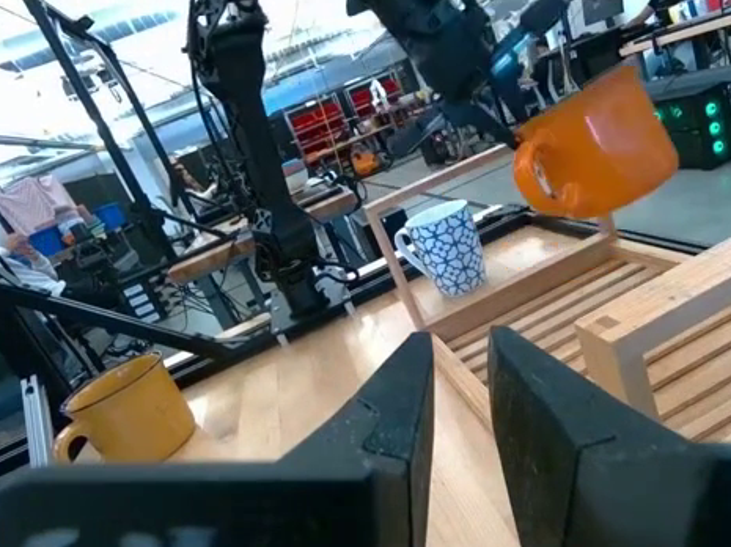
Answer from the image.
Question: Could you tell me whether the translucent orange mug located at (598, 143) would fit into a gap 27cm wide?
Answer: Yes.

Question: Estimate the camera's range to the translucent orange mug located at (598, 143). [centimetres] Just the number.
Answer: 39.9

